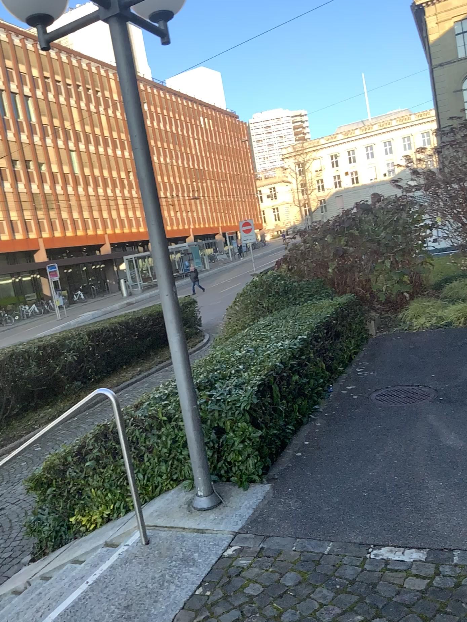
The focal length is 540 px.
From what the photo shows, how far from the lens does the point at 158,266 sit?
3.44m

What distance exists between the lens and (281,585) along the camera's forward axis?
2.58 metres

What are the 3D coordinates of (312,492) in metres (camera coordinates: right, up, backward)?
(0.51, -1.18, -3.49)

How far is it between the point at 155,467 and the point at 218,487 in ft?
2.15

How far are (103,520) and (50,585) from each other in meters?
0.95

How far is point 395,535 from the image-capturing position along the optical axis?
111 inches

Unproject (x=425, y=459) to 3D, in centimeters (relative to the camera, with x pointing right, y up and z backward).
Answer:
(132, -103, -372)

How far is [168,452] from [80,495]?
37.1 inches

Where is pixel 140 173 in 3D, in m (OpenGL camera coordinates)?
(-0.58, 0.86, -3.35)

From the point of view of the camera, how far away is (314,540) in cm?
292

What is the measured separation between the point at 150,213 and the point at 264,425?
79.4 inches

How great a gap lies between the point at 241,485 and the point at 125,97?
2.67 metres

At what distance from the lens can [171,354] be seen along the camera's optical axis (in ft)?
11.6

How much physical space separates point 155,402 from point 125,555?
4.87ft

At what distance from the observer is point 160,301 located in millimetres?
3446

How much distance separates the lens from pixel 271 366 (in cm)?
480

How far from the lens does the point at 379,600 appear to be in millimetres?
2363

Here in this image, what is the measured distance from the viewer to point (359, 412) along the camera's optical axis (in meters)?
4.98
